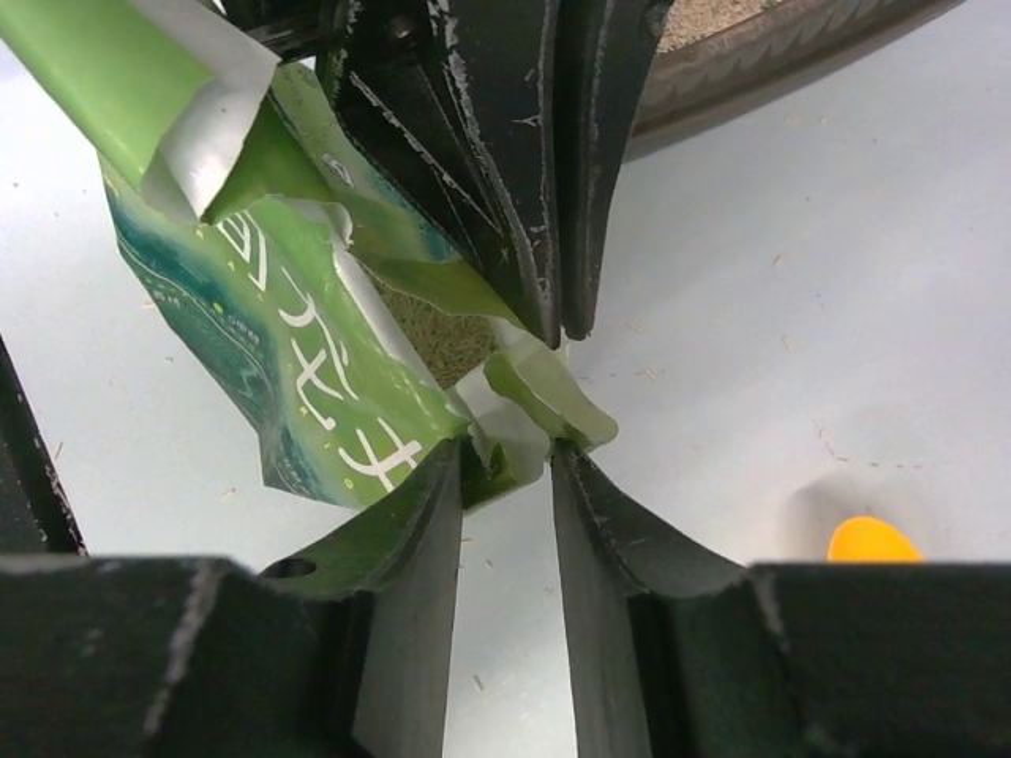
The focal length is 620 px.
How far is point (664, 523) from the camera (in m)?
0.09
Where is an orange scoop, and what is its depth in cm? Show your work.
Pixel: (861, 540)
Opposite edges: (831, 539), (907, 539)
Size in the image = 907 - 831 = 76 px
Real size ≈ 3.9 cm
Distance from the camera = focal length × real size / size in the image = 620 × 3.9 / 76 = 31.8 cm
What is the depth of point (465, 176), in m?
0.14
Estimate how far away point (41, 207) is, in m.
0.36
